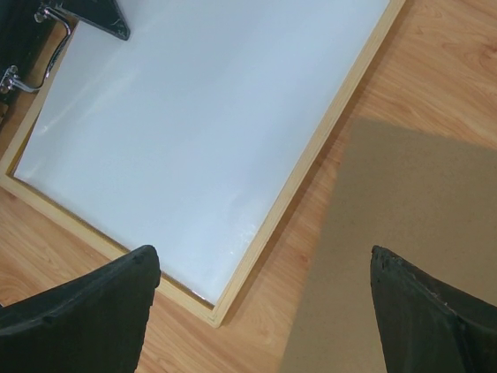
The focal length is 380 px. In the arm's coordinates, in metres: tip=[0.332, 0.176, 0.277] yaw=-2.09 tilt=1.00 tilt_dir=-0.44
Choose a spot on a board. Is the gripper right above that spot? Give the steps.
Board: pixel (184, 117)
Going straight down, the gripper lands at: (304, 255)
Error right in the picture ≈ -0.137 m
Error up in the picture ≈ 0.160 m
Picture right, in the arm's axes = (cos(yaw), sin(yaw)) = (cos(-2.09), sin(-2.09)) = (-0.496, -0.868)
Picture up, in the arm's axes = (-sin(yaw), cos(yaw)) = (0.868, -0.496)
Move = error right × picture right + error up × picture up = -0.137 × (-0.496, -0.868) + 0.160 × (0.868, -0.496) = (0.207, 0.040) m
Goal = tip + move = (0.332, 0.176) + (0.207, 0.040) = (0.539, 0.216) m
Distance to move = √(0.207² + 0.040²) = 0.211 m
Lined up (within 0.02 m)? 0.211 ≥ 0.02, so no
